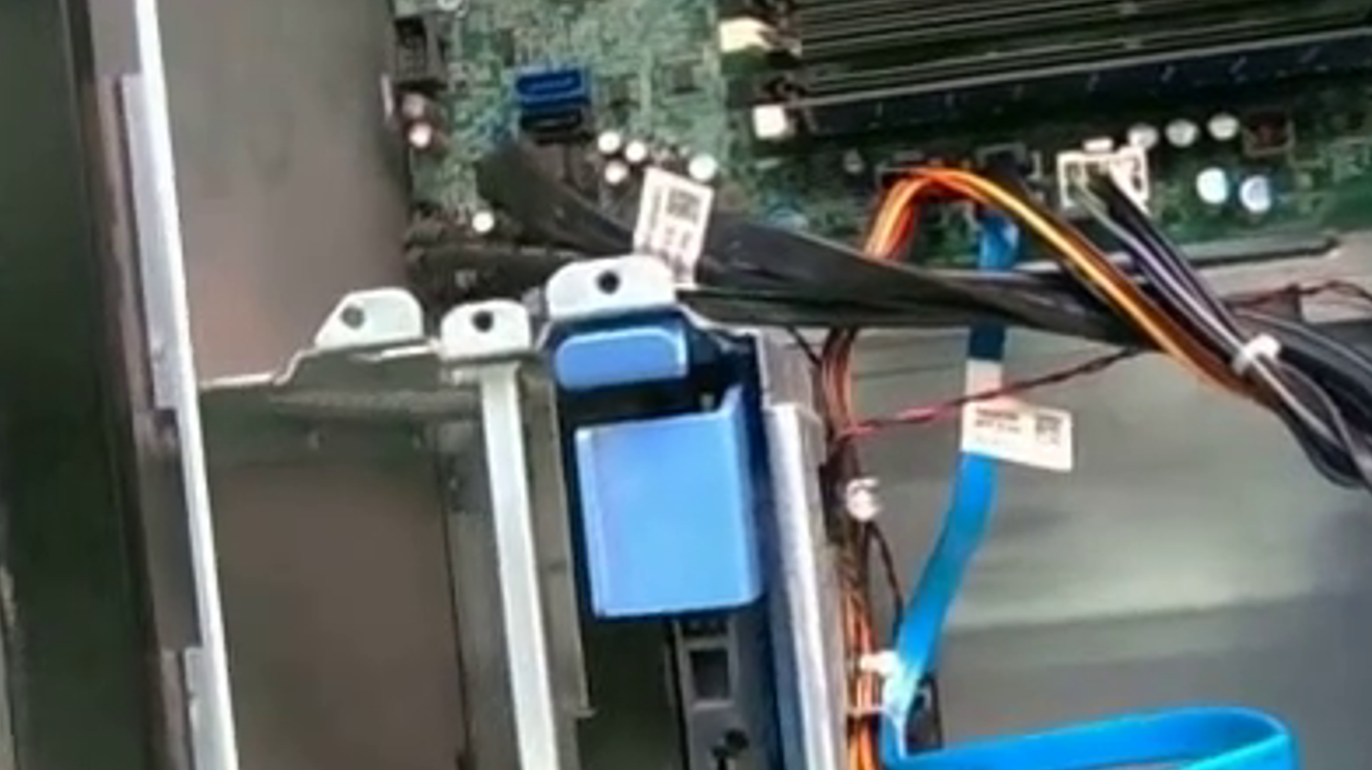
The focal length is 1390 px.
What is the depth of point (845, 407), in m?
0.269
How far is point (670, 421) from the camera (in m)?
0.187
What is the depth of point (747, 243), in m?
0.259
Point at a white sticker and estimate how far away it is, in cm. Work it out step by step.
Location: (1023, 435)
Edge pixels: (965, 422), (1072, 443)
Apparent size = sqrt((1072 - 965)**2 + (443 - 422)**2) = 109 px
Real size ~ 2.3 cm
Depth = focal length * real size / apparent size = 1390 * 2.3 / 109 = 29.3 cm
